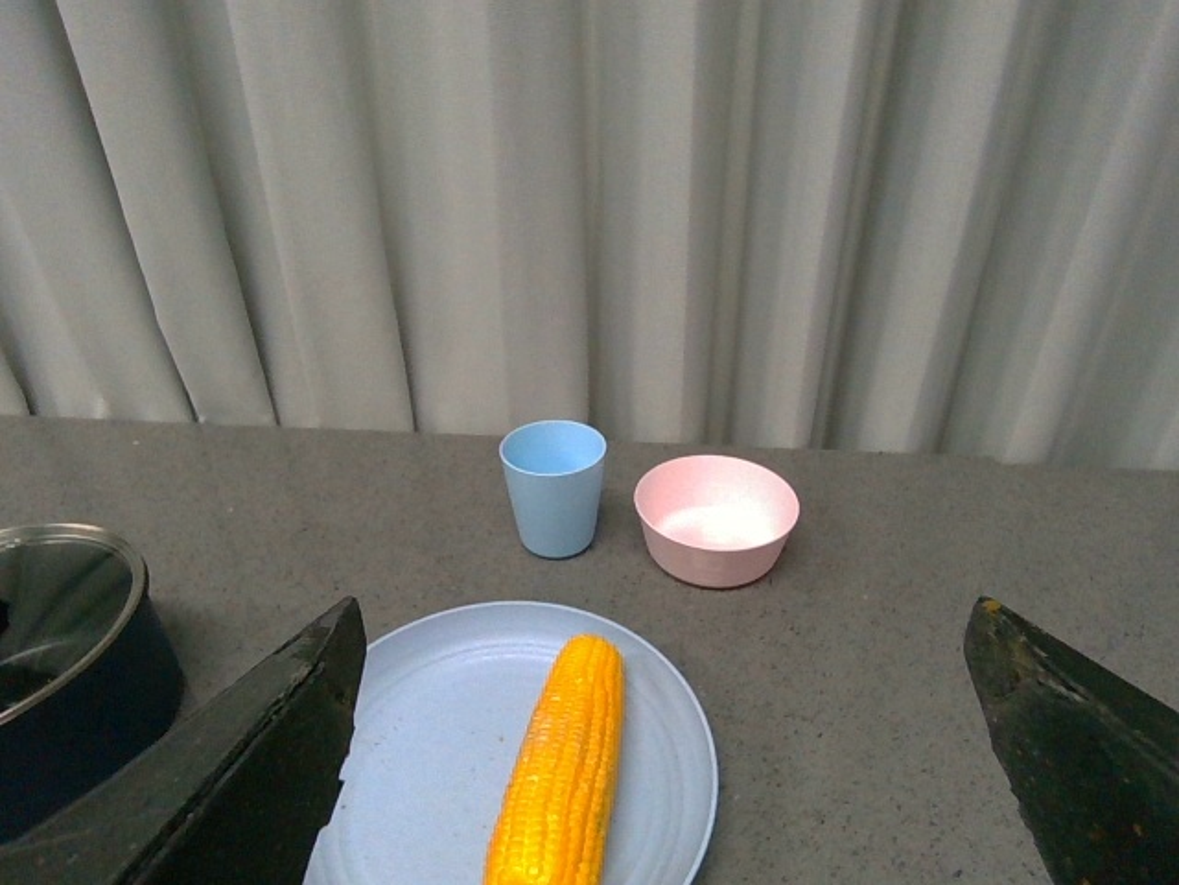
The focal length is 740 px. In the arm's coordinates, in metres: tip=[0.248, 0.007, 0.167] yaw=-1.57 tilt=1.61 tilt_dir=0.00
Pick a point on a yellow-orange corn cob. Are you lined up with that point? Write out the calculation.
Yellow-orange corn cob: pixel (559, 801)
Going straight down, the gripper lands: below the picture
Offset right in the picture ≈ -0.028 m
Offset up in the picture ≈ 0.137 m
Picture right, in the arm's axes = (cos(yaw), sin(yaw)) = (cos(-1.57), sin(-1.57)) = (0.001, -1.000)
Picture up, in the arm's axes = (-sin(yaw), cos(yaw)) = (1.000, 0.001)
Move = offset right × picture right + offset up × picture up = -0.028 × (0.001, -1.000) + 0.137 × (1.000, 0.001) = (0.137, 0.028) m
New position = tip + move = (0.248, 0.007) + (0.137, 0.028) = (0.385, 0.035) m
Distance to move = √(0.137² + 0.028²) = 0.140 m
Lined up (within 0.02 m)? 0.140 ≥ 0.02, so no
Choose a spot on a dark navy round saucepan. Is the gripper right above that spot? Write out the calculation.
Dark navy round saucepan: pixel (93, 683)
Going straight down, the gripper lands: below the picture
Offset right in the picture ≈ -0.260 m
Offset up in the picture ≈ 0.186 m
Picture right, in the arm's axes = (cos(yaw), sin(yaw)) = (cos(-1.57), sin(-1.57)) = (0.001, -1.000)
Picture up, in the arm's axes = (-sin(yaw), cos(yaw)) = (1.000, 0.001)
Move = offset right × picture right + offset up × picture up = -0.260 × (0.001, -1.000) + 0.186 × (1.000, 0.001) = (0.186, 0.260) m
New position = tip + move = (0.248, 0.007) + (0.186, 0.260) = (0.434, 0.267) m
Distance to move = √(0.186² + 0.260²) = 0.320 m
Lined up (within 0.02 m)? 0.320 ≥ 0.02, so no
